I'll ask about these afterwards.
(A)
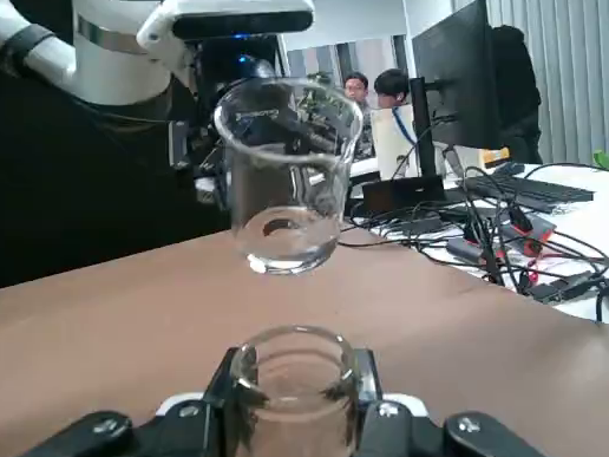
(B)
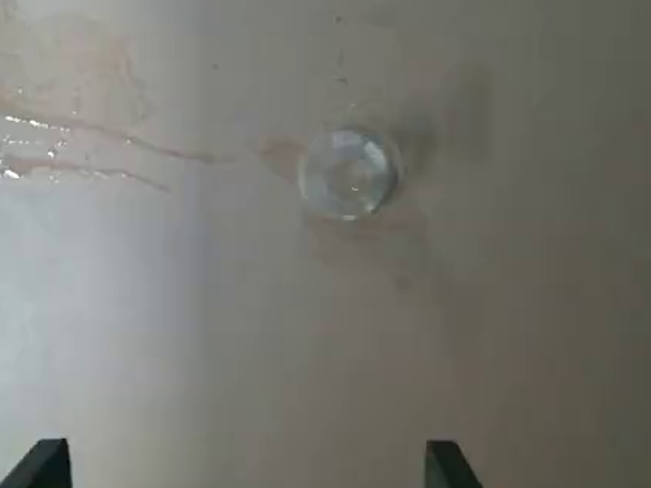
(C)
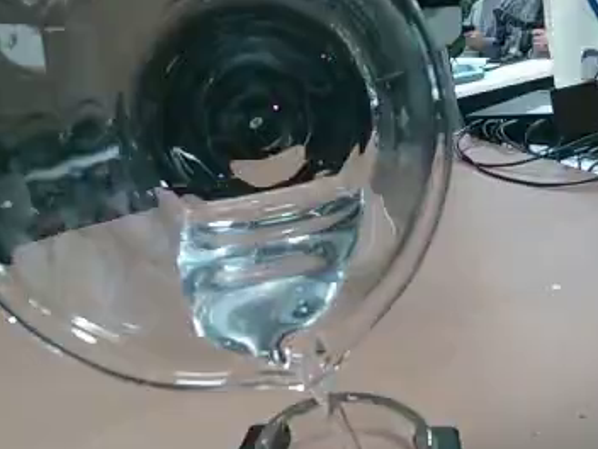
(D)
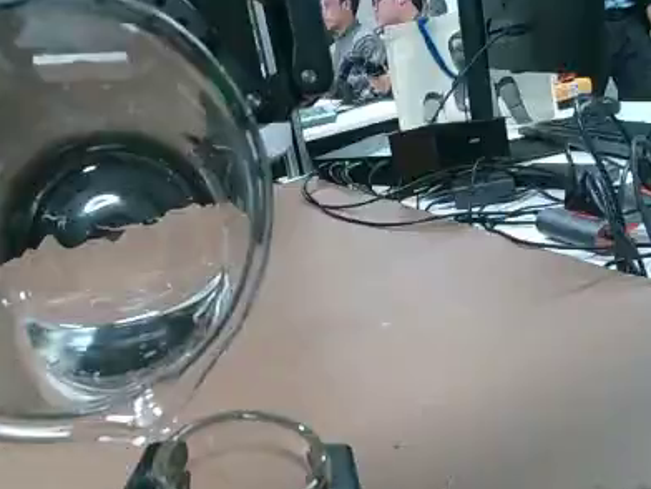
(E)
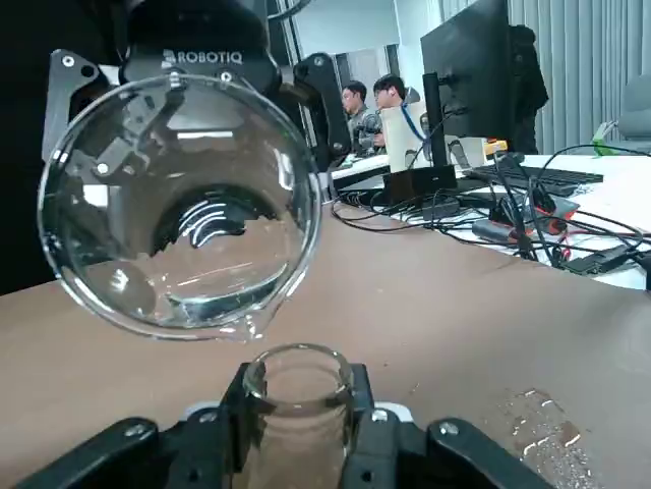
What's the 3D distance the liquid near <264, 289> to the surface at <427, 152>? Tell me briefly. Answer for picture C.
~6.3 cm

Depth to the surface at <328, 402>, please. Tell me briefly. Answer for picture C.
Looks like 15.6 cm.

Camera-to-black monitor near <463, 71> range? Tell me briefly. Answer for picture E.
104.3 cm.

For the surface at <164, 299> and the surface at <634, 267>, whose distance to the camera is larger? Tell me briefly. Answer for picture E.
That would be the surface at <634, 267>.

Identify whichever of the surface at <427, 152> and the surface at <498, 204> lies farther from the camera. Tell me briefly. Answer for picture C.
Probably the surface at <498, 204>.

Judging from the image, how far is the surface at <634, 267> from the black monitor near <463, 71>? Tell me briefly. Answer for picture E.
About 72.4 cm apart.

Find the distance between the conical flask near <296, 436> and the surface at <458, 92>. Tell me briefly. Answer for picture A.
Best guess: 110.1 cm.

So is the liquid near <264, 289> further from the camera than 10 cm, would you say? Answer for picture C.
yep

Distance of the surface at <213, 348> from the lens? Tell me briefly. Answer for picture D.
21.6 cm.

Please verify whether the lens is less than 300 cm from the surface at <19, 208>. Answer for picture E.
yep

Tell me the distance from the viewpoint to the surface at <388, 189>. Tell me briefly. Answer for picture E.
It's about 101.5 cm away.

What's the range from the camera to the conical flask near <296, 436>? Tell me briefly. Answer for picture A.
Estimated at 12.6 cm.

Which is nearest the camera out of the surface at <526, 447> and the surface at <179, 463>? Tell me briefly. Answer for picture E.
The surface at <179, 463> is closer to the camera.

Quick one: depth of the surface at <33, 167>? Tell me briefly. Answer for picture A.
The depth is 120.8 cm.

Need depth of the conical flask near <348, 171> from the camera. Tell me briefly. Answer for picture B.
Depth: 57.7 cm.

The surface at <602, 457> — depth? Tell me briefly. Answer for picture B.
It's 62.1 cm away.

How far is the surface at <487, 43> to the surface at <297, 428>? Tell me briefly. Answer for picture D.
About 111.5 cm.

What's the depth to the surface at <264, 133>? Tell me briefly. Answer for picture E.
Around 20.7 cm.

